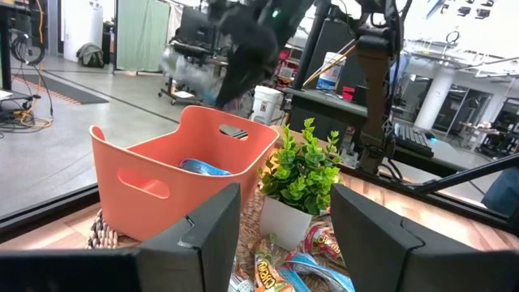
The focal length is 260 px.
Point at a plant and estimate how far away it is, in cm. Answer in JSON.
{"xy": [298, 182], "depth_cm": 31.6}
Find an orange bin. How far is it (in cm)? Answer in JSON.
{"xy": [152, 199], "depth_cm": 29.2}
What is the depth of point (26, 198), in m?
1.317
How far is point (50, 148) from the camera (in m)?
1.736
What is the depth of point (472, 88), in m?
3.721
